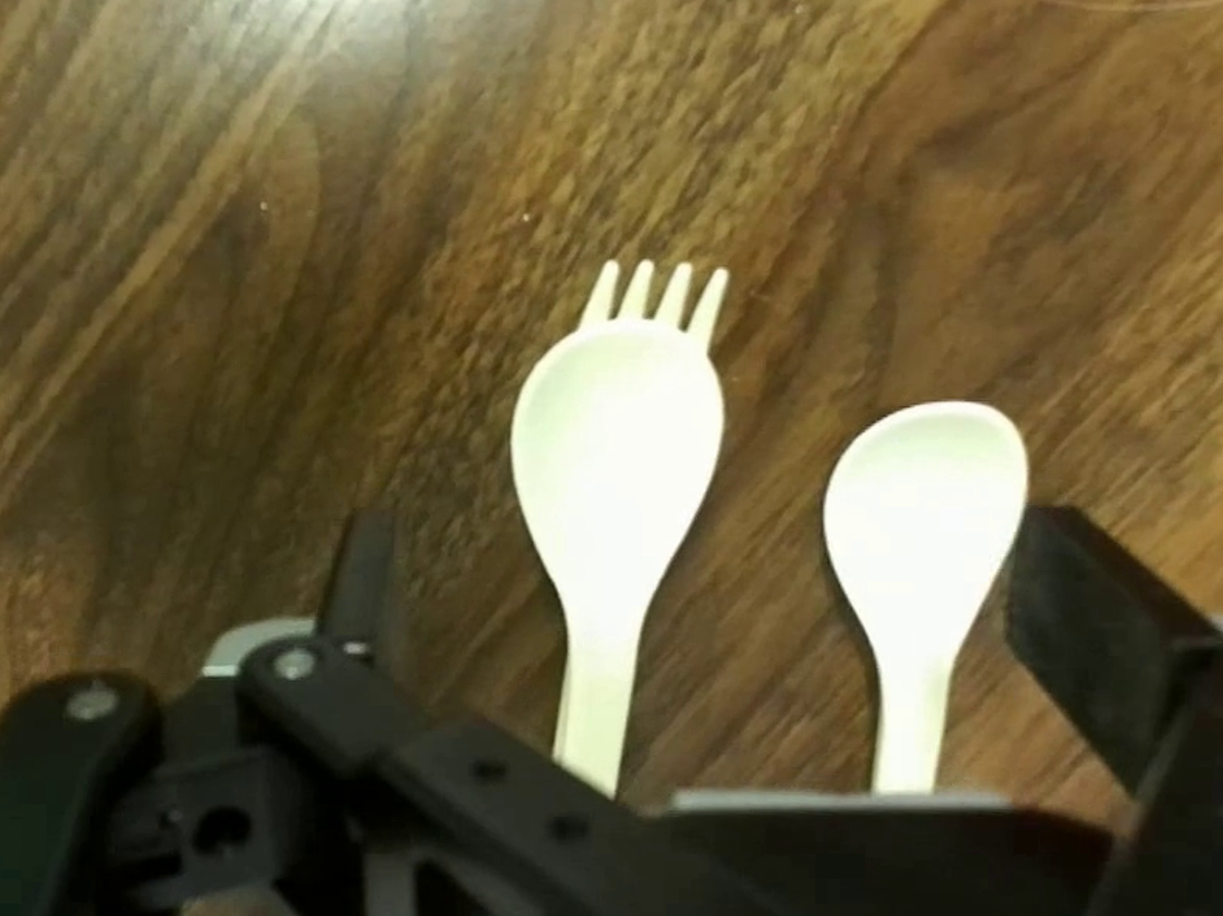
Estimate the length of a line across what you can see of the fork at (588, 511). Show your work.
Physical span: about 3.2 cm
Edge pixels: (519, 493), (683, 537)
Span in pixels = sqrt((683 - 519)^2 + (537 - 493)^2) = 170 px
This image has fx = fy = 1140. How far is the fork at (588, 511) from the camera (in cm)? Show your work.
Distance = focal length * physical span / span in pixels = 1140 * 3.2 / 170 = 21.5 cm
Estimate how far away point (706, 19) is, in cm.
18.9
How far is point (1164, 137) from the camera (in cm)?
20.1
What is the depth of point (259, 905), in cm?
23.3
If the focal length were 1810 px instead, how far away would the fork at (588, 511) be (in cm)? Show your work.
Distance = focal length * physical span / span in pixels = 1810 * 3.2 / 170 = 34.1 cm
